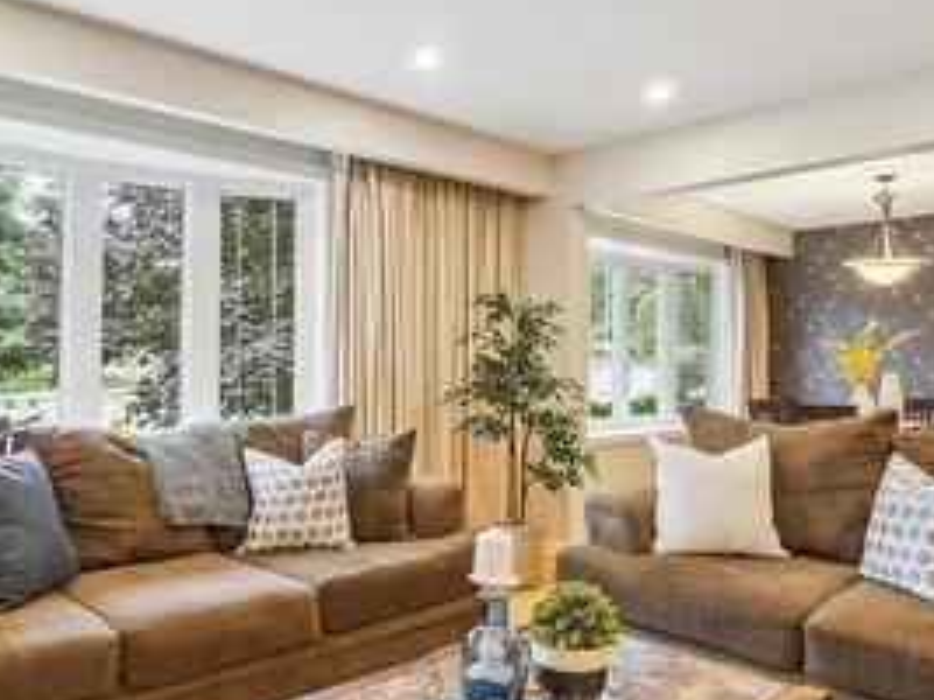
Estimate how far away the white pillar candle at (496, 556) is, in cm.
161.5
